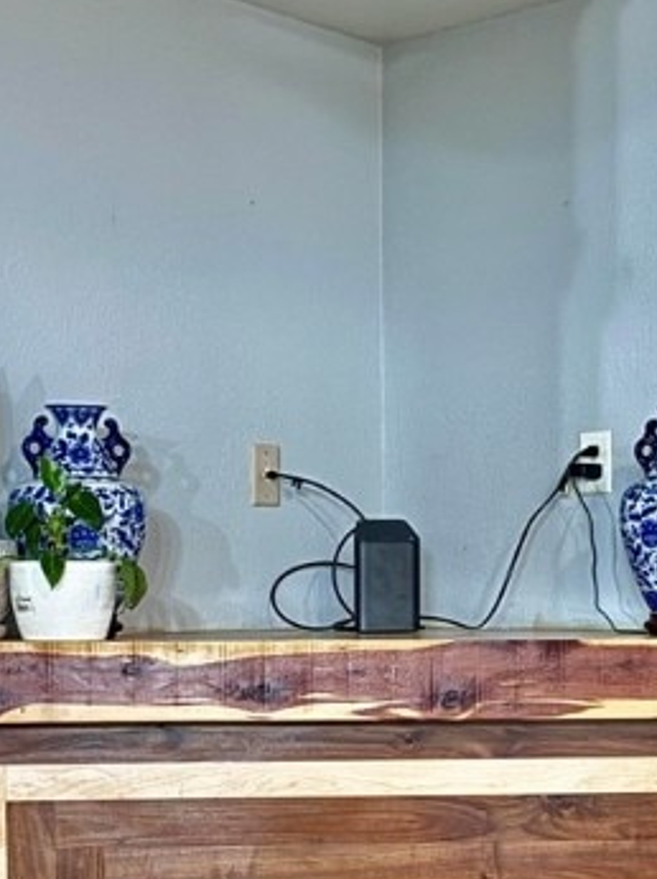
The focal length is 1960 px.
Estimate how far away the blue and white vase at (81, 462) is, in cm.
270.5
